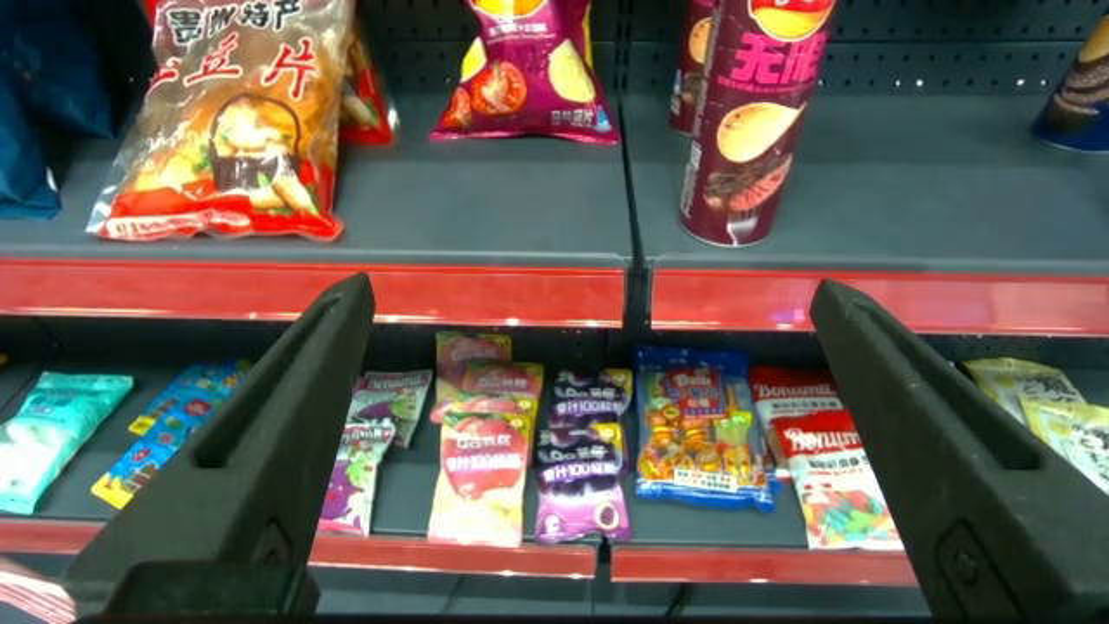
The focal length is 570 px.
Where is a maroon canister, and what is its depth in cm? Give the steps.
Location: (747, 113)
Edge pixels: (699, 106), (799, 127)
Size in the image = sqrt((799 - 699)**2 + (127 - 106)**2) = 102 px
Physical size ~ 6.0 cm
Depth = focal length * physical size / size in the image = 570 * 6.0 / 102 = 33.5 cm
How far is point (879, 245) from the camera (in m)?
0.388
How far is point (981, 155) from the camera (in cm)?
49.2
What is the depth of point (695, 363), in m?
0.796
